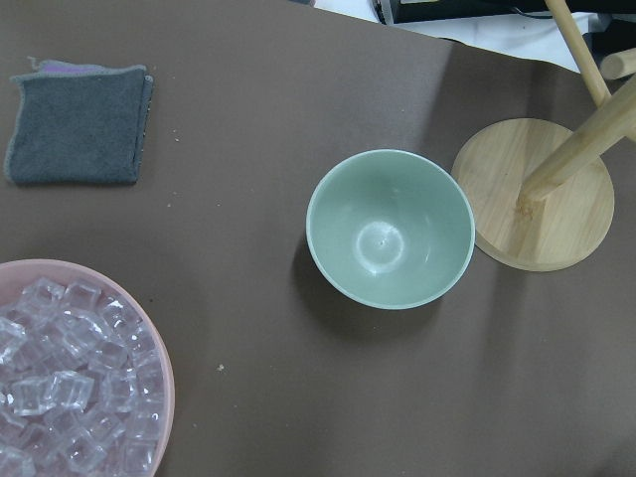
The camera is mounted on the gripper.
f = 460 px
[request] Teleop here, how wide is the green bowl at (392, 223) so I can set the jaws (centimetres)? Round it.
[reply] ~13 centimetres
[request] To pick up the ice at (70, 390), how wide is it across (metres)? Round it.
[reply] ~0.03 metres
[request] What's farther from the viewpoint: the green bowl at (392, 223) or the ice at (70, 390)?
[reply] The green bowl
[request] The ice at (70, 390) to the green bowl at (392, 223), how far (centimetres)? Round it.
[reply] ~29 centimetres
